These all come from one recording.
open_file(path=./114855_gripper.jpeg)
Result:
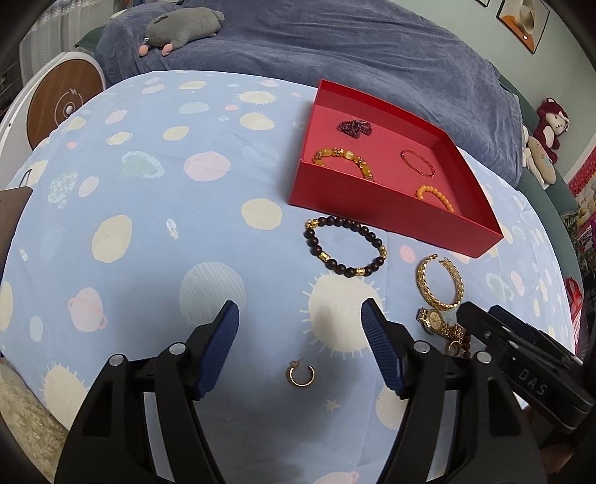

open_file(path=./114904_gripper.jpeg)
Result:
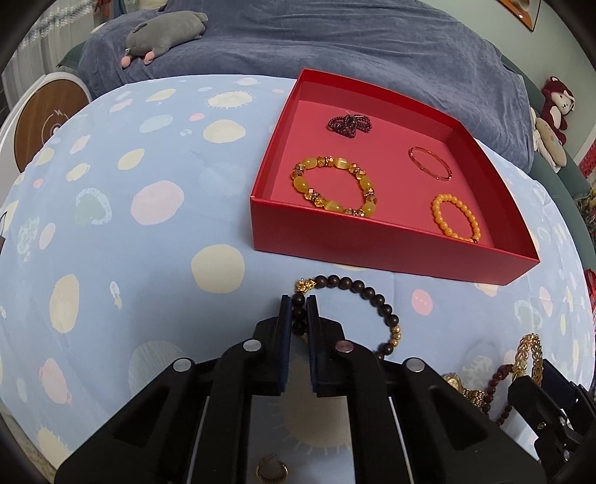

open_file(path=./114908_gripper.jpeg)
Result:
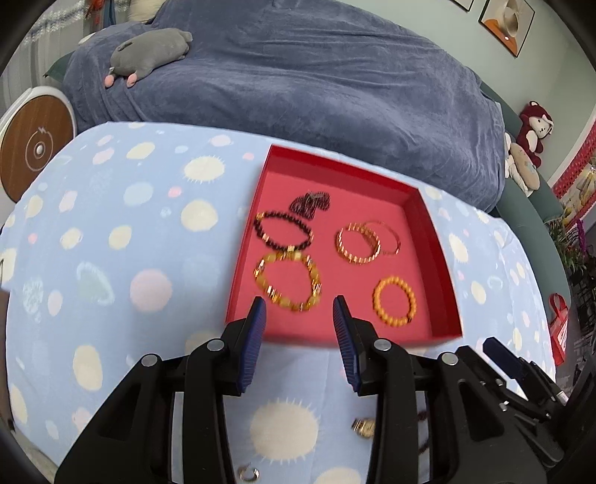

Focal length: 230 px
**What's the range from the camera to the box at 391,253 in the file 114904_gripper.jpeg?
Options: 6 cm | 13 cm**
13 cm

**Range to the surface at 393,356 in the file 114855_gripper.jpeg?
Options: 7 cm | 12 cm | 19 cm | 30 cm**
7 cm

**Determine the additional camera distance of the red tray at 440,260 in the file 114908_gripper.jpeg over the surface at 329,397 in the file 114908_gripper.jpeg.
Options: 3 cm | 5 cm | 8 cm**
8 cm

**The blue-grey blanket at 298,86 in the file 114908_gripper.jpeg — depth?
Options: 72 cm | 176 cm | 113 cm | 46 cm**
72 cm

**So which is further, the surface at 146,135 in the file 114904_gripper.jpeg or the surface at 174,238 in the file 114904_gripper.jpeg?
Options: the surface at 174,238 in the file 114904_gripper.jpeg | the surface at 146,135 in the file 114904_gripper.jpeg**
the surface at 146,135 in the file 114904_gripper.jpeg

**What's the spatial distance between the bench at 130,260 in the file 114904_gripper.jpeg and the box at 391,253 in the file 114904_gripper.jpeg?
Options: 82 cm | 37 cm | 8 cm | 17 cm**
17 cm

